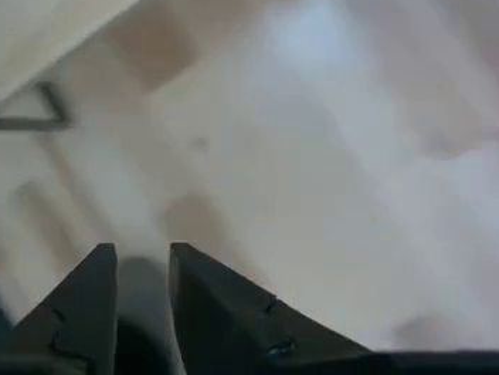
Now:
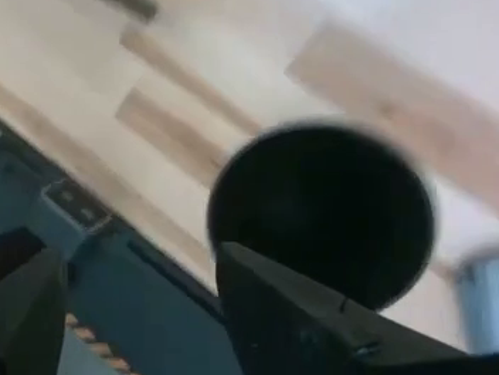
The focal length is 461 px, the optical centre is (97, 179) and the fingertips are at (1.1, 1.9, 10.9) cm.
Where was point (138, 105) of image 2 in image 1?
[32, 193]
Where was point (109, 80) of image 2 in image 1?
[17, 165]
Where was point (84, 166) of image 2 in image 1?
out of view
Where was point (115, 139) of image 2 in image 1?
[4, 213]
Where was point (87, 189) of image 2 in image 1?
out of view
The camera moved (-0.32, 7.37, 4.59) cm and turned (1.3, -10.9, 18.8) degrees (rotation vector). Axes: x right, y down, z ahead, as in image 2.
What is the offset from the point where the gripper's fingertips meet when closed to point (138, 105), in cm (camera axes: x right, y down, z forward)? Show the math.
In image 1: (32, 193)
Lens distortion: small
Corrected for the turn = (32, 193) rotated by (-1.3, 10.9, -18.8) degrees = (128, 209)
Shift in y = 209 − 105 = 104 px
Pixels from centre = 209 − 179 = 30 px
Depth = (focal length × move down − pixels from centre × move ahead) / shift = (461 × 7.37 − 30 × 4.59) / 104 = (3397.57 − 137.7) / 104 = 3259.87 / 104 = 31.3 cm
Right of the camera = (x − centre x) × depth / focal length = (138 − 97) × 31.3 / 461 = 2.8 cm
Down from the camera = (y − centre y) × depth / focal length = (105 − 179) × 31.3 / 461 = -5.0 cm
Offset = (right, down, depth) − fingertips = (2.8, -5.0, 31.3) − (1.1, 1.9, 10.9) = (1.7, -6.9, 20.4) cm
Between the fingers? no
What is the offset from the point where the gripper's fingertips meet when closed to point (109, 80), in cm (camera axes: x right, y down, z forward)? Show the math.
In image 1: (17, 165)
Lens distortion: small
Corrected for the turn = (17, 165) rotated by (-1.3, 10.9, -18.8) degrees = (105, 187)
Shift in y = 187 − 80 = 107 px
Pixels from centre = 187 − 179 = 8 px
Depth = (focal length × move down − pixels from centre × move ahead) / shift = (461 × 7.37 − 8 × 4.59) / 107 = (3397.57 − 36.72) / 107 = 3360.85 / 107 = 31.4 cm
Right of the camera = (x − centre x) × depth / focal length = (109 − 97) × 31.4 / 461 = 0.8 cm
Down from the camera = (y − centre y) × depth / focal length = (80 − 179) × 31.4 / 461 = -6.7 cm
Offset = (right, down, depth) − fingertips = (0.8, -6.7, 31.4) − (1.1, 1.9, 10.9) = (-0.3, -8.6, 20.5) cm
Between the fingers? no
